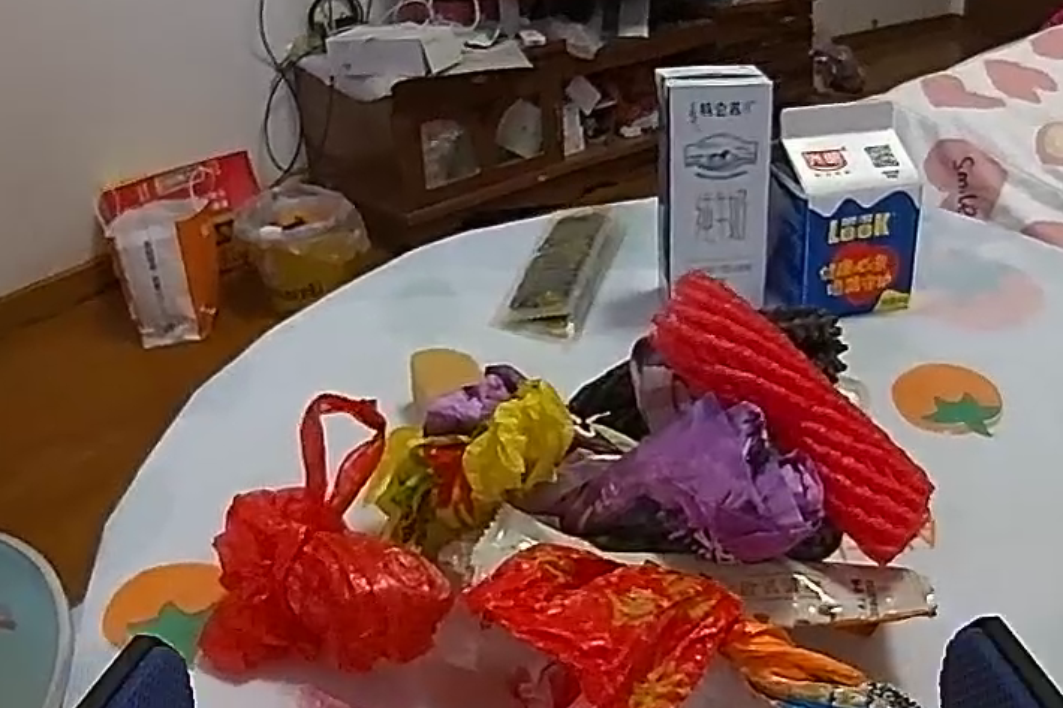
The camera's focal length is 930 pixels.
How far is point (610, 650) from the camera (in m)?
0.21
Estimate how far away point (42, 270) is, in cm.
192.1
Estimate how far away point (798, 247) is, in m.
0.47
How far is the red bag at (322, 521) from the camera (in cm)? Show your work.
Real span: about 9.1 cm
Edge pixels: (317, 397), (330, 671)
Apparent span = sqrt((330 - 317)^2 + (671 - 397)^2) = 274 px
Distance from the camera = focal length * real span / apparent span = 930 * 9.1 / 274 = 30.9 cm
